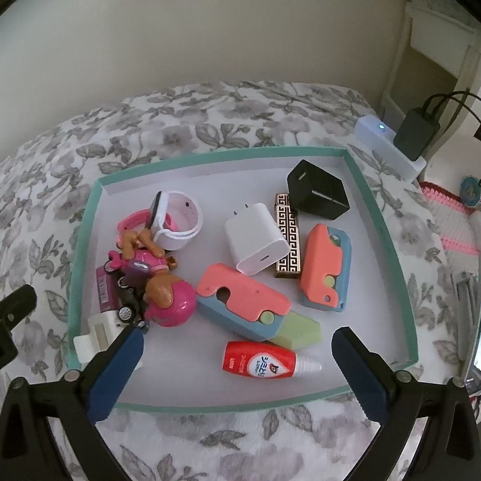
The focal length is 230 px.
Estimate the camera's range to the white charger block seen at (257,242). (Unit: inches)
~6.5 inches
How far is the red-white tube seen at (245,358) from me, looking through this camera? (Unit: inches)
~5.9 inches
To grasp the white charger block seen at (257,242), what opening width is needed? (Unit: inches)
~1.6 inches
